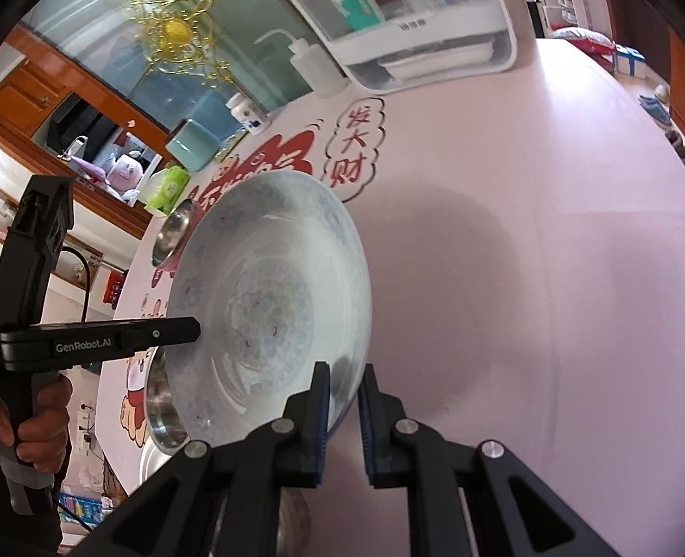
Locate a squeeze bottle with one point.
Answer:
(313, 61)

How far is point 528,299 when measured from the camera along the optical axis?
0.165 m

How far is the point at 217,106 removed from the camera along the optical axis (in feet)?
1.951

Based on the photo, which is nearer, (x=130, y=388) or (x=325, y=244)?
(x=325, y=244)

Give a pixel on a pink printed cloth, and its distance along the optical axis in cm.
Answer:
(526, 255), 17.7 cm

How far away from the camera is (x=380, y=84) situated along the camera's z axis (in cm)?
35.0

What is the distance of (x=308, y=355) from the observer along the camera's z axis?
14.2 cm

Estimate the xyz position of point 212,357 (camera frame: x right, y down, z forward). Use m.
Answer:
(-0.095, 0.056, 0.185)

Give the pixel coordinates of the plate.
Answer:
(272, 302)

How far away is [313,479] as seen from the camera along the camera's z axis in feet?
0.201

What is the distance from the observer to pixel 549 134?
0.201 metres

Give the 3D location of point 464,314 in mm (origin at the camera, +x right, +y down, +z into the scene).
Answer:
(86, 25, 186)

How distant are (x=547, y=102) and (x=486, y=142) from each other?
116 millimetres

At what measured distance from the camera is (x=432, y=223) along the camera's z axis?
230 mm

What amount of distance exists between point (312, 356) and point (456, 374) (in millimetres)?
100

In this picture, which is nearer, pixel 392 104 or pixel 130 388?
pixel 392 104

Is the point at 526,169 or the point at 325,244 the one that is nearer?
the point at 325,244

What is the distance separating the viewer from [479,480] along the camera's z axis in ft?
0.179

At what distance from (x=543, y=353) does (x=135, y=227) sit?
1.689 meters

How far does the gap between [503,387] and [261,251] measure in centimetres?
17.8
